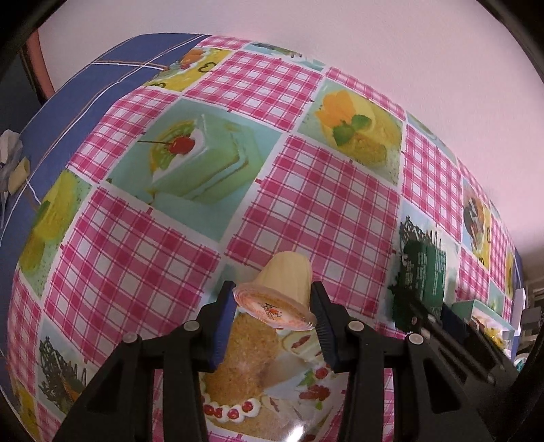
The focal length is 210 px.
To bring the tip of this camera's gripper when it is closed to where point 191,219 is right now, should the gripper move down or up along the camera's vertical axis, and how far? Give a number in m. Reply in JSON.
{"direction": "up", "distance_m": 0.044}

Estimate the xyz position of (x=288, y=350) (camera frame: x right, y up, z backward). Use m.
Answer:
(0.012, -0.077, -0.123)

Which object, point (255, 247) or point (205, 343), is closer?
point (205, 343)

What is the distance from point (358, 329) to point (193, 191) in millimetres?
135

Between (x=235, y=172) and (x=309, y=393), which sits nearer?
(x=309, y=393)

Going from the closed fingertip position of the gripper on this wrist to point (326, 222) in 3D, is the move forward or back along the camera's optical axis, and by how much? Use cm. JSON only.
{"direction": "forward", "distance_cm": 2.5}

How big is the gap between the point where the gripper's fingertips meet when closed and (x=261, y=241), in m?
0.032

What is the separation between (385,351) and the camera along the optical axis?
6.2cm

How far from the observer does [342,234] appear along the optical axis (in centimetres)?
15.5

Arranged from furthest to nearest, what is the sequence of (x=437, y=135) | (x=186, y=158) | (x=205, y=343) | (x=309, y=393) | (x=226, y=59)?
1. (x=437, y=135)
2. (x=226, y=59)
3. (x=186, y=158)
4. (x=309, y=393)
5. (x=205, y=343)

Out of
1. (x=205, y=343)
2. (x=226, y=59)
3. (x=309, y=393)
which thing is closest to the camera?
(x=205, y=343)

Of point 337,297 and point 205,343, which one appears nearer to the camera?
point 205,343

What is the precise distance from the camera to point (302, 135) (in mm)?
179

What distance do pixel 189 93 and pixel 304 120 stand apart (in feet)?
0.413

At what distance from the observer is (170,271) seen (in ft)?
0.405

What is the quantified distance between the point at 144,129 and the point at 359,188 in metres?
0.206

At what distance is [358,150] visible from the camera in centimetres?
18.5

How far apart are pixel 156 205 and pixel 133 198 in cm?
2.3

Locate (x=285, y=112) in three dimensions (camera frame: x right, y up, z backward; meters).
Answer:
(0.014, 0.121, -0.184)

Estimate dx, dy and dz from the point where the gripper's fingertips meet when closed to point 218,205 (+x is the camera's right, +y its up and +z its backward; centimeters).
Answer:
(-3.7, 5.5, -1.3)

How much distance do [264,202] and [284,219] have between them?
0.019 metres

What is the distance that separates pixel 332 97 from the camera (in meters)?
0.199

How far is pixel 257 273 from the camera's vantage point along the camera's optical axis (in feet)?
0.442

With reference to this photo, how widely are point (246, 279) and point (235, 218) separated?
0.042m

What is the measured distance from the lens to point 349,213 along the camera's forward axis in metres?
0.163

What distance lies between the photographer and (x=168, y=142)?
0.495ft

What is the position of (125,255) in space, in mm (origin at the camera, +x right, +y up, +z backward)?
(-100, -15, -119)
